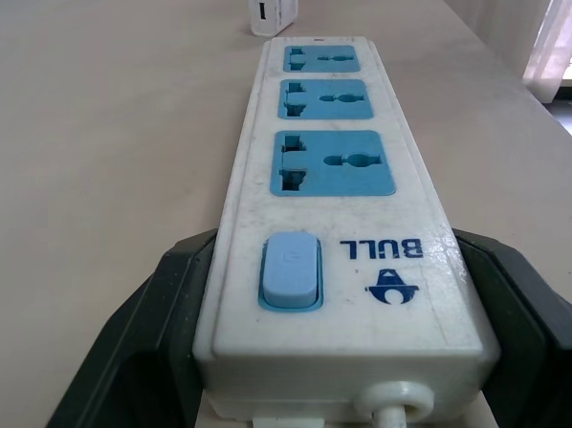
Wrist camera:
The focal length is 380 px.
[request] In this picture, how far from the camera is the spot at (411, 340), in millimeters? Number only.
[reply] 67
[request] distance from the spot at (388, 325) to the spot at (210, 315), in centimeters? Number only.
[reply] 3.3
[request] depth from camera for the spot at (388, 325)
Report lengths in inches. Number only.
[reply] 2.7
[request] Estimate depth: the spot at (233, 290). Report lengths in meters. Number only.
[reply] 0.074
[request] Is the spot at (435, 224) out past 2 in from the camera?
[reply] yes
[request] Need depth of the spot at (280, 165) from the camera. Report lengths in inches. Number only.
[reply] 4.3
